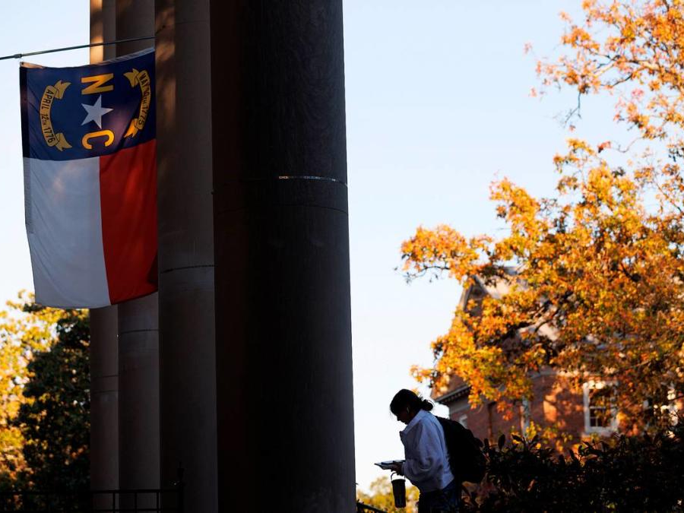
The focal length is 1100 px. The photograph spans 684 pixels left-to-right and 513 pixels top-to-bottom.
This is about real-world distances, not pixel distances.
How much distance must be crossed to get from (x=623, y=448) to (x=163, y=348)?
4116 millimetres

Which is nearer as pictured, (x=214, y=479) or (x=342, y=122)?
(x=342, y=122)

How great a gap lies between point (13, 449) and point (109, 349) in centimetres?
3011

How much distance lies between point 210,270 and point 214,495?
1936 mm

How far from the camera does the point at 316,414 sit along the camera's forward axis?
5.57m

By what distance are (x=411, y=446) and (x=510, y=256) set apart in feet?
63.4

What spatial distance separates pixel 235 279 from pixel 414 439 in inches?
114

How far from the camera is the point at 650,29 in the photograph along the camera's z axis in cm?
2420

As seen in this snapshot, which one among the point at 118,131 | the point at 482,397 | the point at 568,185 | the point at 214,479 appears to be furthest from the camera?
the point at 482,397

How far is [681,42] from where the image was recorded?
925 inches

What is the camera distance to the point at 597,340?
26096 millimetres

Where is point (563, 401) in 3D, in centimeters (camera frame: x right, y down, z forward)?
(836, 548, 4141)

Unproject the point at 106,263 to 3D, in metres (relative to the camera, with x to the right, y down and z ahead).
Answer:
(-2.47, 0.07, 11.46)

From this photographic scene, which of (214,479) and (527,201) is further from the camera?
(527,201)

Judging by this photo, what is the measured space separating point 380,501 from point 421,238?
33303 millimetres

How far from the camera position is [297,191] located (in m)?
5.80

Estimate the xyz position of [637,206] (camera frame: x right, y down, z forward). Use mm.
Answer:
(6676, -1134, 24820)

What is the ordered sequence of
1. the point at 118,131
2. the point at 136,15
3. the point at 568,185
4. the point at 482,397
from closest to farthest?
1. the point at 118,131
2. the point at 136,15
3. the point at 568,185
4. the point at 482,397

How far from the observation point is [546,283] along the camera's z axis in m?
26.5

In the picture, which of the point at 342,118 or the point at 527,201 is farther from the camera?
the point at 527,201

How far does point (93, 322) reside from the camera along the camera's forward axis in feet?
63.8

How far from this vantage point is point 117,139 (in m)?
11.6

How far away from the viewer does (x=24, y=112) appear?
465 inches
